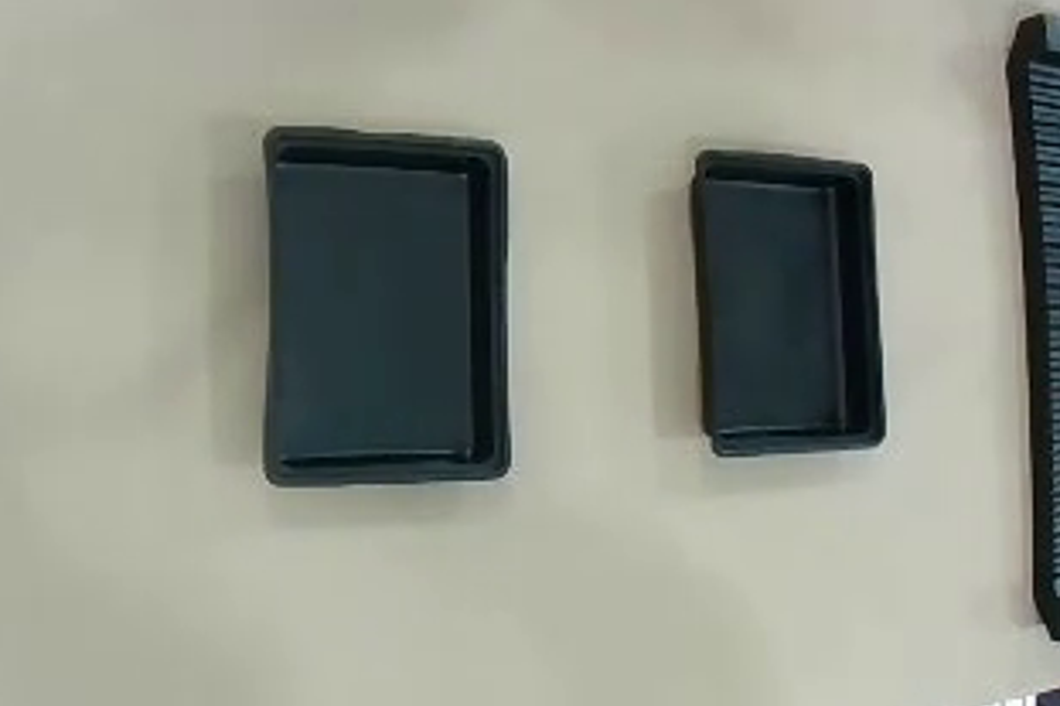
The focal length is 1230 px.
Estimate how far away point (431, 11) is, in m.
0.673
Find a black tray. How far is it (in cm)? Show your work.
Location: (390, 223)
Edge pixels: (270, 305), (502, 305)
Size in pixels = 502 − 270 = 232 px
Real size ≈ 13.0 cm
Depth = focal length × real size ÷ size in pixels = 1230 × 13.0 ÷ 232 = 68.9 cm
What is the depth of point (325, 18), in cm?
64.9
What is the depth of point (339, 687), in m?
0.686
